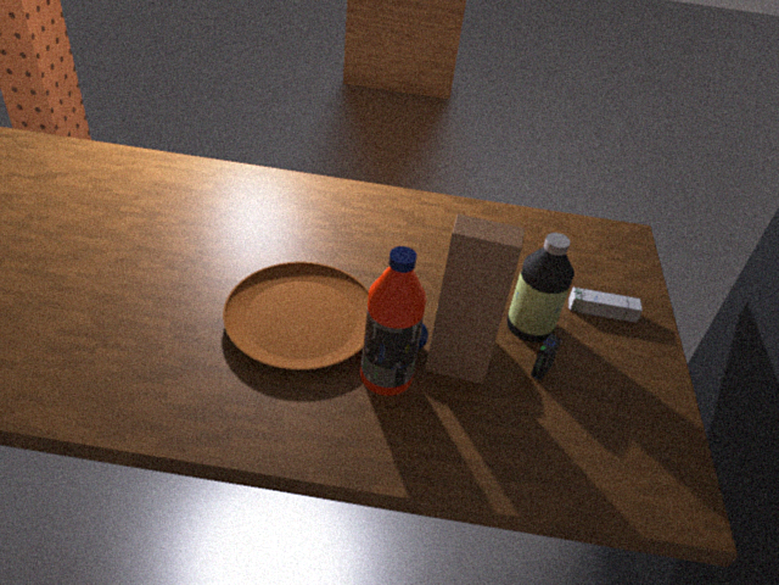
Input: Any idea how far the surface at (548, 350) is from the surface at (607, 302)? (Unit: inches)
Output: 7
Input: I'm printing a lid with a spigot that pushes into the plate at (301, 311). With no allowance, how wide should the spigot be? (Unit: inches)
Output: 8
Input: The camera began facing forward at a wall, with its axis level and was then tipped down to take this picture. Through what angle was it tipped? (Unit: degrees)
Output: 42
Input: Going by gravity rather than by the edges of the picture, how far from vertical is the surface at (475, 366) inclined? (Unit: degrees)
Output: 0
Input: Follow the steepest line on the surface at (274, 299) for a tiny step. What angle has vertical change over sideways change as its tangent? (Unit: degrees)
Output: 0
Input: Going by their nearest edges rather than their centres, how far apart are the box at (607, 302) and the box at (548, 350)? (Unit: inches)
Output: 5
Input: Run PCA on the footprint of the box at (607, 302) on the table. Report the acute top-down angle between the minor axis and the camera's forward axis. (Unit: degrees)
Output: 9
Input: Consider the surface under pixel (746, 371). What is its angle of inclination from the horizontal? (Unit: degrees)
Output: 90
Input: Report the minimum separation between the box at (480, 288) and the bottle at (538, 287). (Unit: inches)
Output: 3
